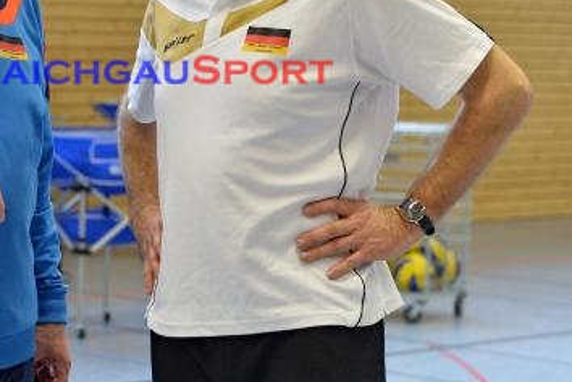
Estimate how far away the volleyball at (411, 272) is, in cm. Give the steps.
Edge pixels: (413, 250), (413, 293)
Physical size ≈ 21.8 cm
Size in pixels = 293 - 250 = 43 px
Focal length ≈ 2780 px
Distance from the camera = focal length * physical size / size in pixels = 2780 * 21.8 / 43 = 1409.4 cm
